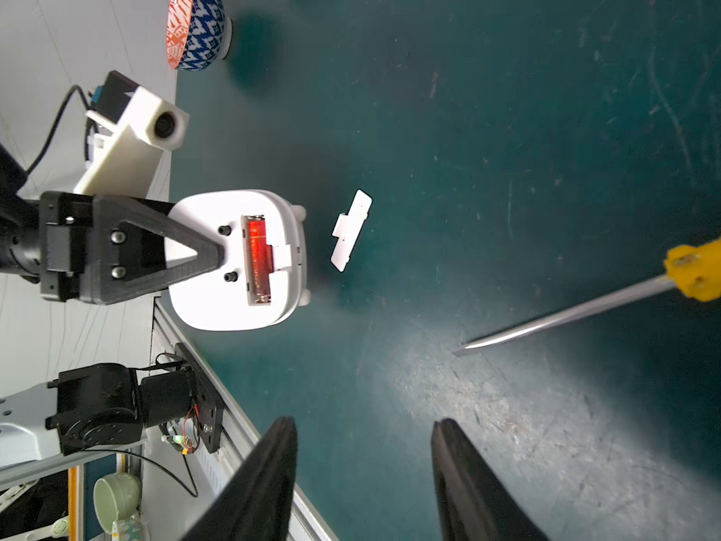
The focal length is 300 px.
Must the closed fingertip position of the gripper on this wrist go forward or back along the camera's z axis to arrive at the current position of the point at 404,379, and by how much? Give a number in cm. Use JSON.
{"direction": "forward", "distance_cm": 9.6}

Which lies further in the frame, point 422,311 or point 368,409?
point 368,409

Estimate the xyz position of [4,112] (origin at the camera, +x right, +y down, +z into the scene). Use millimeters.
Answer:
(-562, -231, 458)

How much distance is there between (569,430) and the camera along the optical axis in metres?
0.13

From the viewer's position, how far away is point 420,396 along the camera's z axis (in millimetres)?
184

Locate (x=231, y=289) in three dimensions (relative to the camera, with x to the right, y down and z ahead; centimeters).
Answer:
(-8.7, 1.2, 20.2)

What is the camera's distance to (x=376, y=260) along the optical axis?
0.693 feet

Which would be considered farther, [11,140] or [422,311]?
[11,140]

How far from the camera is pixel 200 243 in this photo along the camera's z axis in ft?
0.63

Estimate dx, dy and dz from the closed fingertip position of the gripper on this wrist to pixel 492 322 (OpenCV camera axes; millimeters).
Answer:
(69, -24, 61)

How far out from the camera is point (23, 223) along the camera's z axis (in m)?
0.20

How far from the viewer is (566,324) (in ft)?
0.45

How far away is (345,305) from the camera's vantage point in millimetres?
230

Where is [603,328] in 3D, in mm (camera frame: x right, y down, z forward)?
(99, 22, 127)

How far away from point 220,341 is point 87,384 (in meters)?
0.15

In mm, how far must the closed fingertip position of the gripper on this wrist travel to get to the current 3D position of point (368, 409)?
123

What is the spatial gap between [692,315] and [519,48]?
132 millimetres

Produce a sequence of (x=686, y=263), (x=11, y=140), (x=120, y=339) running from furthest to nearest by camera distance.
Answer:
1. (x=120, y=339)
2. (x=11, y=140)
3. (x=686, y=263)

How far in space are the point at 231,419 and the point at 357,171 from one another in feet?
0.99

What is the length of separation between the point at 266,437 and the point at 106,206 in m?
0.18

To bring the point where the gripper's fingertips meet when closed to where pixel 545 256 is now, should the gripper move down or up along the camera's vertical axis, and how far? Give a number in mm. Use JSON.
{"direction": "up", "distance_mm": 55}

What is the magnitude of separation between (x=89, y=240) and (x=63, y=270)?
0.072 feet

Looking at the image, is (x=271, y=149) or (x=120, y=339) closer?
(x=271, y=149)

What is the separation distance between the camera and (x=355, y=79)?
231mm

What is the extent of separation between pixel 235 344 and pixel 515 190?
323 millimetres

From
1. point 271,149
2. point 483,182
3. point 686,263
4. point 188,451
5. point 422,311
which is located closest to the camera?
point 686,263

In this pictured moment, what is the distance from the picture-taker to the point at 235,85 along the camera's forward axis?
1.245 feet
